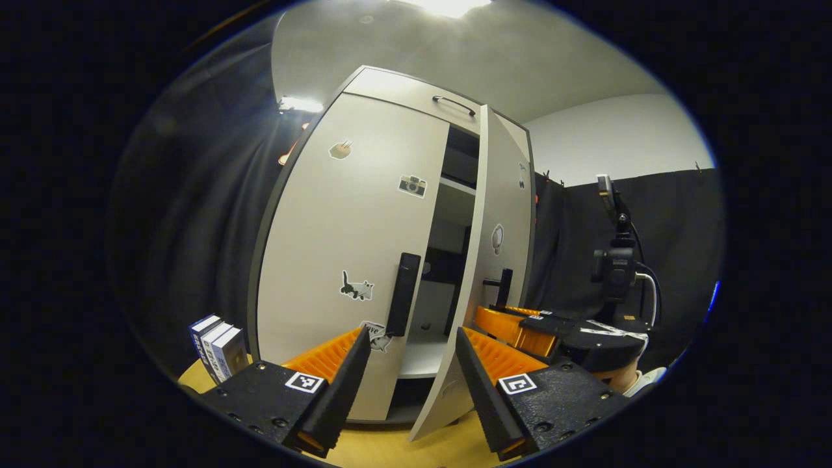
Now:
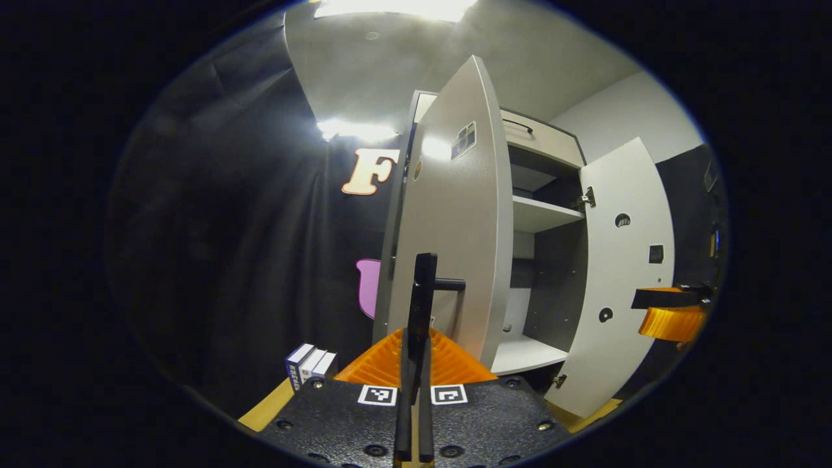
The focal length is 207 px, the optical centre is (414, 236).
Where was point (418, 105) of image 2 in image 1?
[357, 78]
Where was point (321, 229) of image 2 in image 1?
[250, 200]
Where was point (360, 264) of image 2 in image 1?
hidden
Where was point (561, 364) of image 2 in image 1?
hidden
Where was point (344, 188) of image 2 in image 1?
[280, 160]
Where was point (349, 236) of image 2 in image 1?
hidden
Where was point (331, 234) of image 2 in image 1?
[258, 205]
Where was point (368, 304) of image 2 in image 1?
hidden
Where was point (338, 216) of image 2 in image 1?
[269, 188]
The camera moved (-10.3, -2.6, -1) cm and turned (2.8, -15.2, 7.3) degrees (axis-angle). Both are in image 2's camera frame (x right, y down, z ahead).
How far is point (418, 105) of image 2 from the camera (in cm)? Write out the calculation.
Same point in image 1: (357, 78)
Lens distortion: too large to triangulate
Estimated depth: about 38.3 cm
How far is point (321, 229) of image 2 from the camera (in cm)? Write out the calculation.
Same point in image 1: (250, 200)
Lens distortion: too large to triangulate
Estimated depth: about 84.1 cm
